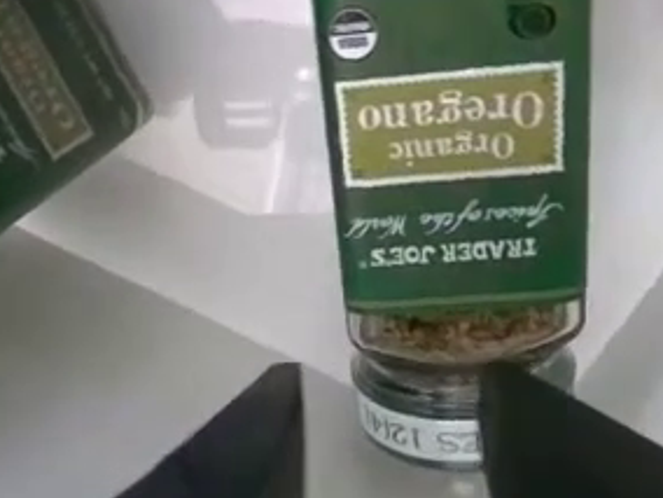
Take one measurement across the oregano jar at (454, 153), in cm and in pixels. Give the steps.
True size ≈ 4.1 cm
Edge pixels: (327, 153), (589, 153)
Size in the image = 589 - 327 = 262 px
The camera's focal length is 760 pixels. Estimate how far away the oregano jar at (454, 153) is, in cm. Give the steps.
Depth = focal length * true size / size in the image = 760 * 4.1 / 262 = 11.9 cm
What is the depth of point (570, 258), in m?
0.123
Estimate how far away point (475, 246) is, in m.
0.124
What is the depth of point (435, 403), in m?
0.135
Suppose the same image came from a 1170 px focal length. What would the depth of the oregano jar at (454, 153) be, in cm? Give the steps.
Depth = focal length * true size / size in the image = 1170 * 4.1 / 262 = 18.3 cm
